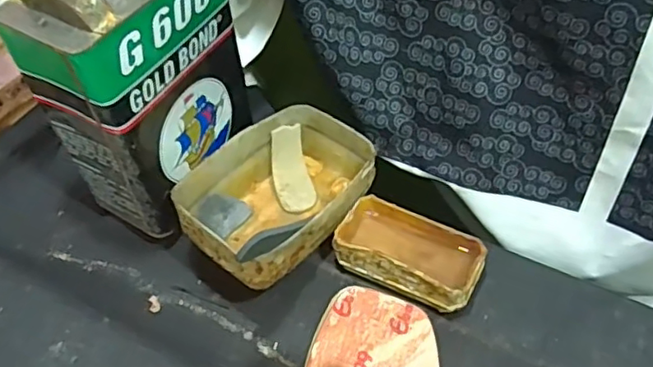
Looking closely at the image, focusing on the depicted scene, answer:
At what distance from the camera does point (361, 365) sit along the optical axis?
354 millimetres

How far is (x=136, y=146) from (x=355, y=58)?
0.886ft

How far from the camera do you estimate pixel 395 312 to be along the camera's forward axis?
358mm

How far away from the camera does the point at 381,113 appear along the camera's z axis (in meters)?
0.681

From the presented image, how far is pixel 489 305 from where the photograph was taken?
1.737 feet

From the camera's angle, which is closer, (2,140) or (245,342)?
(245,342)

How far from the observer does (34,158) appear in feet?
2.197

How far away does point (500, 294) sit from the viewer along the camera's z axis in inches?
21.09

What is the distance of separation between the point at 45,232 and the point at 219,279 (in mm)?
207

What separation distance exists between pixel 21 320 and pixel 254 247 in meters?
0.234

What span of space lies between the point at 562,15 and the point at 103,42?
0.392m

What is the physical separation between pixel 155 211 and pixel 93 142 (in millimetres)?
86

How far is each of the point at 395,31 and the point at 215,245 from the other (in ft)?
1.027

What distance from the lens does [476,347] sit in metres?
0.505

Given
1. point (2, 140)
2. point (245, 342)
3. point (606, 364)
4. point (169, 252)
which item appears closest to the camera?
point (606, 364)

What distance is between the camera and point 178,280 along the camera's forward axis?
60.0 cm

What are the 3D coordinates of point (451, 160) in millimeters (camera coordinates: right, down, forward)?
(140, -26, 667)

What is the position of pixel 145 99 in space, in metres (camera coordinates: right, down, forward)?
(-0.146, -0.068, 0.478)

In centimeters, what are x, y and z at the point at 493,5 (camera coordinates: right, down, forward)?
(16.5, -17.6, 58.9)

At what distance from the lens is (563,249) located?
2.234ft

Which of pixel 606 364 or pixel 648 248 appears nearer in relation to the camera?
pixel 606 364

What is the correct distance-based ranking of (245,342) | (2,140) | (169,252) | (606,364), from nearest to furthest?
(606,364) < (245,342) < (169,252) < (2,140)

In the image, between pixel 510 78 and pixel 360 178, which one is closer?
pixel 360 178
